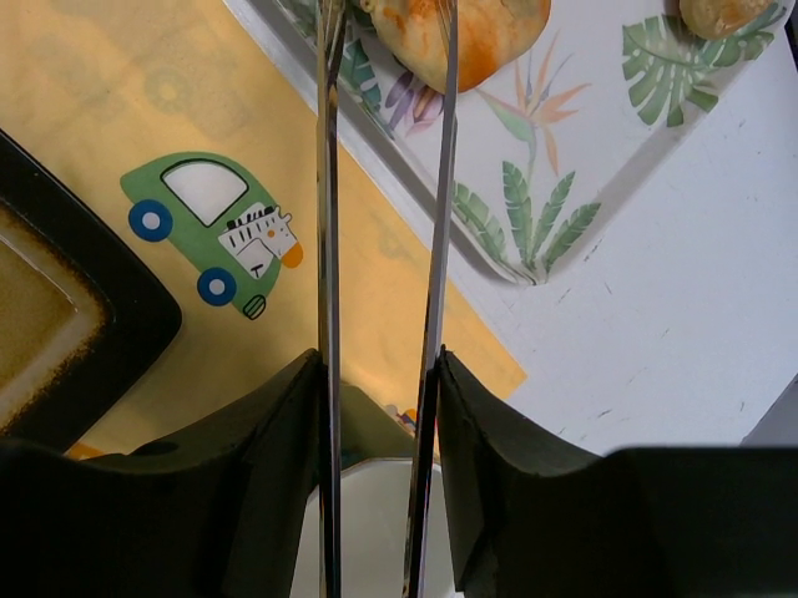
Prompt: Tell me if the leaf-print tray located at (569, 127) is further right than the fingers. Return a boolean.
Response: true

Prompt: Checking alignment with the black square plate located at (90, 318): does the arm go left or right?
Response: left

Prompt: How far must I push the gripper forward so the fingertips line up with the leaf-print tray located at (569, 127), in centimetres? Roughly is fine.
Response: about 19 centimetres

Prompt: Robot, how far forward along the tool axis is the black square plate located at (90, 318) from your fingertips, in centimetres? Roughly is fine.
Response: about 5 centimetres

